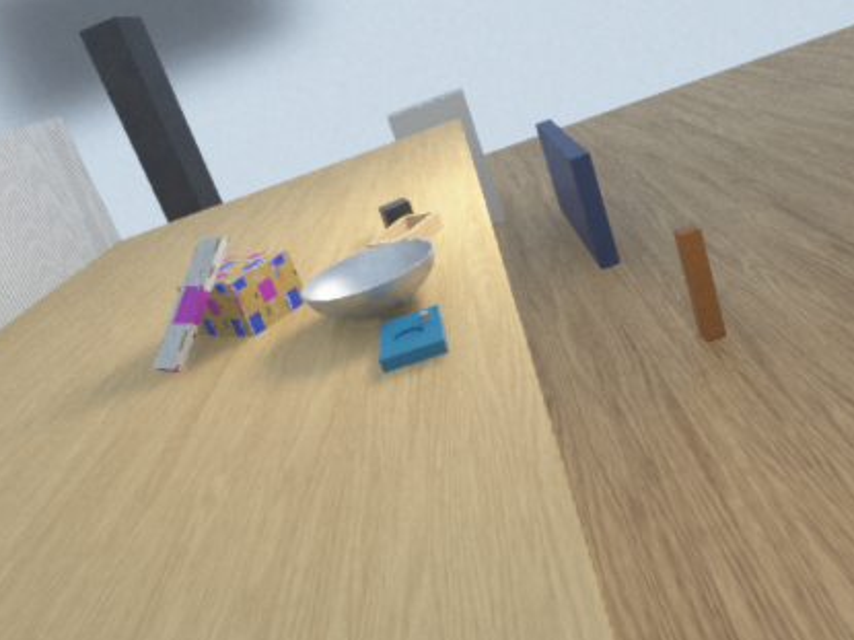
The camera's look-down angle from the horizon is 21°.
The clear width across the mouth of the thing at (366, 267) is 13.7 centimetres.
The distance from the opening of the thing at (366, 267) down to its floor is 4.0 centimetres.
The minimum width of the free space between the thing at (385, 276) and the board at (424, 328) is 2.0 centimetres.
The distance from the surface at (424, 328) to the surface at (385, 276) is 17.8 centimetres.
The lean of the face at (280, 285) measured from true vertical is 0°.
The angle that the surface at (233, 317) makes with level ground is 89°.
